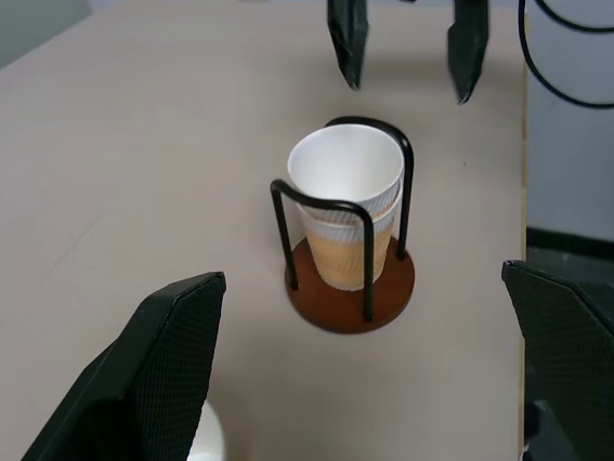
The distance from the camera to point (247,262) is 35.1 cm.
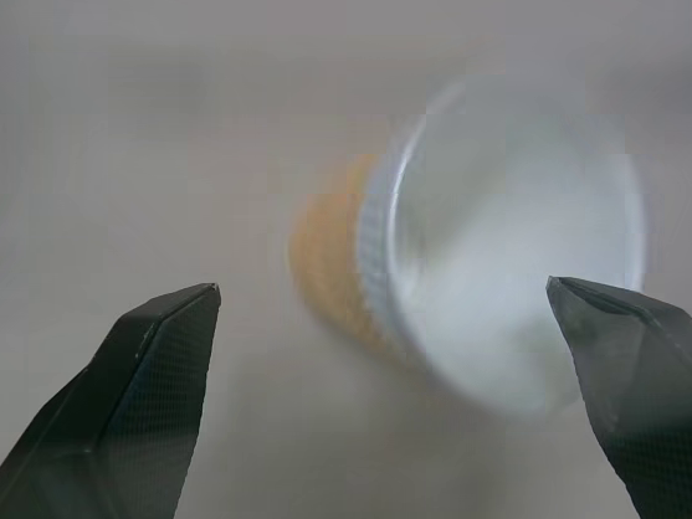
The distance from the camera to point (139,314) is 7.5 cm.
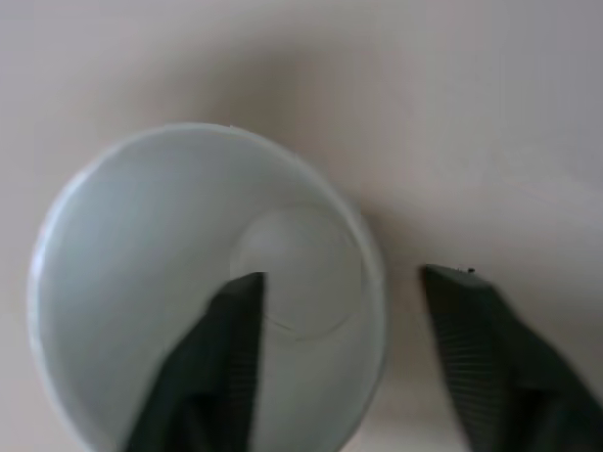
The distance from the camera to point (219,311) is 7.6 cm.
